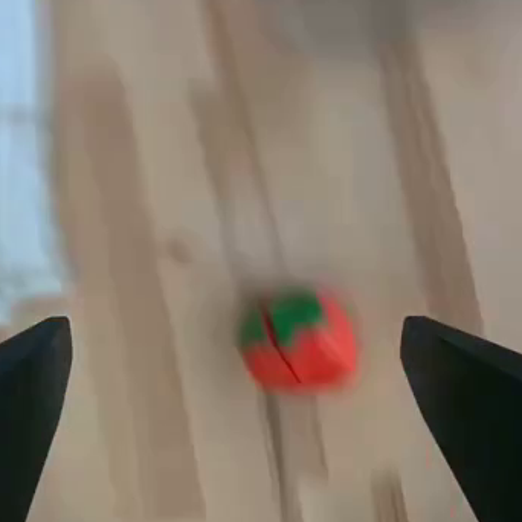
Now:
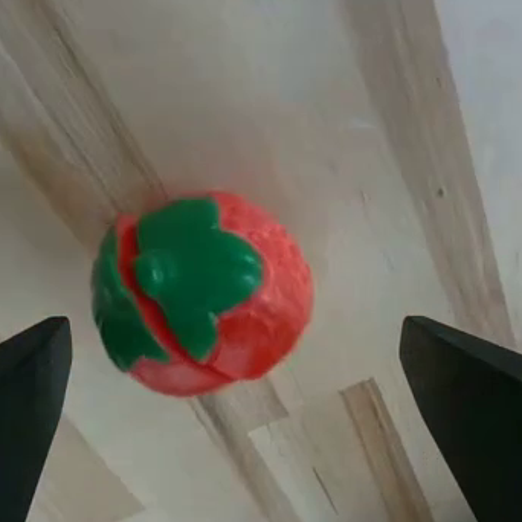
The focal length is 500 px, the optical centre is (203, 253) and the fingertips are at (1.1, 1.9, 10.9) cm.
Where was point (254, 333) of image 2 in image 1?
[317, 356]
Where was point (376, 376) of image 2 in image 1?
[398, 470]
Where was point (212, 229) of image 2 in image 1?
[309, 297]
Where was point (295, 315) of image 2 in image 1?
[341, 353]
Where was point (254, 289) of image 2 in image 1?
[322, 331]
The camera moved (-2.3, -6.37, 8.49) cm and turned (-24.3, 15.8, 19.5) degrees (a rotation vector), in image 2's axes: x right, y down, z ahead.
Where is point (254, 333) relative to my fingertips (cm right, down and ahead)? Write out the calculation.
In image 1: (317, 356)
Lens distortion: small
With the camera's turn undone = (317, 356) rotated by (24.3, -15.8, -19.5) degrees = (169, 123)
Parallax in y = 123 - 333 = -210 px
Pixels from centre = 123 - 253 = -130 px
Depth = (focal length × move down - pixels from centre × move ahead) / parallax = (500 × (-6.37) - (-130) × 8.49) / (-210) = (-3185 - (-1103.7)) / (-210) = -2081.3 / (-210) = 9.9 cm
Right of the camera = (x - centre x) × depth / focal length = (254 - 203) × 9.9 / 500 = 1.0 cm
Down from the camera = (y - centre y) × depth / focal length = (333 - 253) × 9.9 / 500 = 1.6 cm
From the fingertips = (right, down, depth) - fingertips = (1.0, 1.6, 9.9) - (1.1, 1.9, 10.9) = (-0.1, -0.3, -1.0) cm
Would the fingertips close on that exact spot? yes
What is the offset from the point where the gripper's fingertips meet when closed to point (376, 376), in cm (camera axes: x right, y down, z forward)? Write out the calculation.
In image 1: (398, 470)
Lens distortion: small
With the camera's turn undone = (398, 470) rotated by (24.3, -15.8, -19.5) degrees = (264, 197)
Parallax in y = 197 - 376 = -179 px
Pixels from centre = 197 - 253 = -56 px
Depth = (focal length × move down - pixels from centre × move ahead) / parallax = (500 × (-6.37) - (-56) × 8.49) / (-179) = (-3185 - (-475.44)) / (-179) = -2709.56 / (-179) = 15.1 cm
Right of the camera = (x - centre x) × depth / focal length = (376 - 203) × 15.1 / 500 = 5.2 cm
Down from the camera = (y - centre y) × depth / focal length = (376 - 253) × 15.1 / 500 = 3.7 cm
From the fingertips = (right, down, depth) - fingertips = (5.2, 3.7, 15.1) - (1.1, 1.9, 10.9) = (4.1, 1.8, 4.2) cm
Would the fingertips close on that exact spot? no
